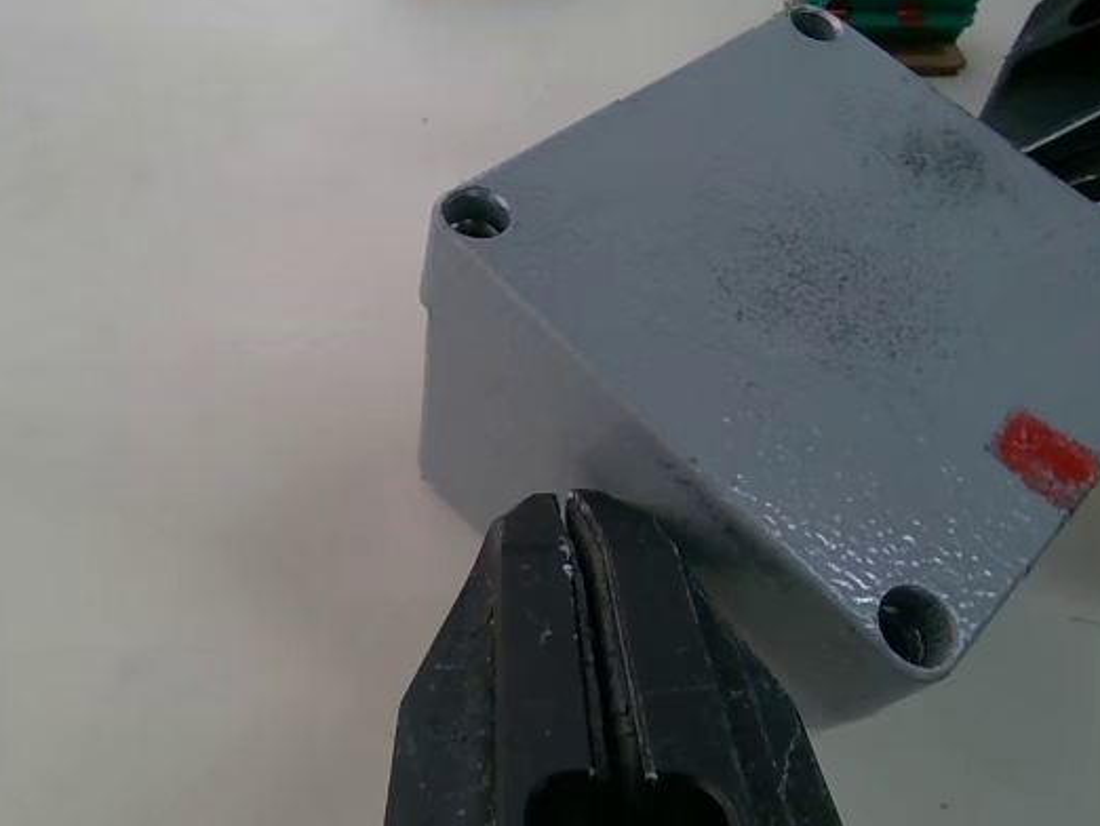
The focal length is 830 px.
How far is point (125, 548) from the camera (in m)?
0.133
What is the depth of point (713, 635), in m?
0.073
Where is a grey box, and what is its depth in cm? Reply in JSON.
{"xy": [768, 306], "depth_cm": 9.6}
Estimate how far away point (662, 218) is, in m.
0.100
